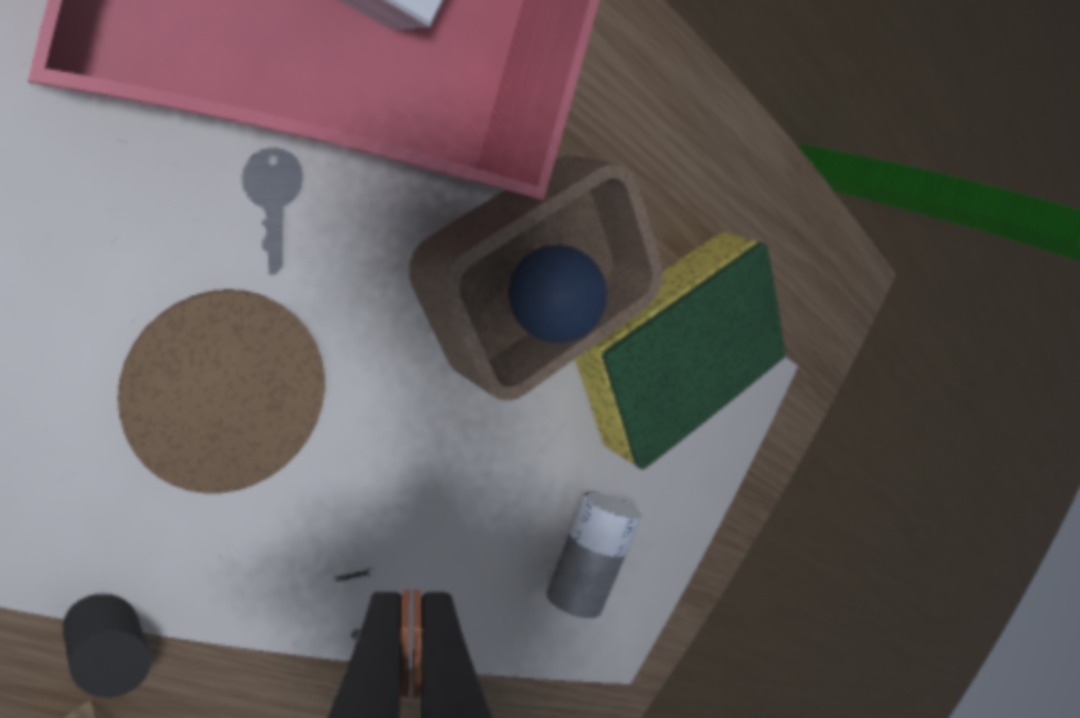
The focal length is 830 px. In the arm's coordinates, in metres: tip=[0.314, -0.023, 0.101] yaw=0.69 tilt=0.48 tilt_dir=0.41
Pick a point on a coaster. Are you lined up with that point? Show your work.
Coaster: pixel (222, 391)
Going straight down, the gripper lands at: (227, 385)
Offset right in the picture: about -0.002 m
Offset up in the picture: about -0.002 m
Picture right, in the arm's axes = (cos(yaw), sin(yaw)) = (cos(0.69), sin(0.69)) = (0.771, 0.637)
Picture up, in the arm's axes = (-sin(yaw), cos(yaw)) = (-0.637, 0.771)
Move = offset right * picture right + offset up * picture up = -0.002 * (0.771, 0.637) + (-0.002) * (-0.637, 0.771) = (0.000, -0.003) m
Target = tip + move = (0.314, -0.023) + (0.000, -0.003) = (0.314, -0.026) m
Distance to move = sqrt(0.000^2 + (-0.003)^2) = 0.003 m
Lined up (within 0.02 m)? 0.003 < 0.02, so yes
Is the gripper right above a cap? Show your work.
Cap: pixel (105, 646)
Going straight down, the gripper lands at: (227, 385)
Offset right in the picture: about -0.068 m
Offset up in the picture: about -0.092 m
Picture right, in the arm's axes = (cos(yaw), sin(yaw)) = (cos(0.69), sin(0.69)) = (0.771, 0.637)
Picture up, in the arm's axes = (-sin(yaw), cos(yaw)) = (-0.637, 0.771)
Move = offset right * picture right + offset up * picture up = -0.068 * (0.771, 0.637) + (-0.092) * (-0.637, 0.771) = (0.006, -0.114) m
Target = tip + move = (0.314, -0.023) + (0.006, -0.114) = (0.320, -0.137) m
Distance to move = sqrt(0.006^2 + (-0.114)^2) = 0.114 m
Lined up (within 0.02 m)? 0.114 >= 0.02, so no
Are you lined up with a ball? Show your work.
Ball: pixel (558, 294)
Going straight down, the gripper lands at: (227, 385)
Offset right in the picture: about 0.128 m
Offset up in the picture: about 0.032 m
Picture right, in the arm's axes = (cos(yaw), sin(yaw)) = (cos(0.69), sin(0.69)) = (0.771, 0.637)
Picture up, in the arm's axes = (-sin(yaw), cos(yaw)) = (-0.637, 0.771)
Move = offset right * picture right + offset up * picture up = 0.128 * (0.771, 0.637) + 0.032 * (-0.637, 0.771) = (0.078, 0.106) m
Target = tip + move = (0.314, -0.023) + (0.078, 0.106) = (0.392, 0.083) m
Distance to move = sqrt(0.078^2 + 0.106^2) = 0.132 m
Lined up (within 0.02 m)? 0.132 >= 0.02, so no
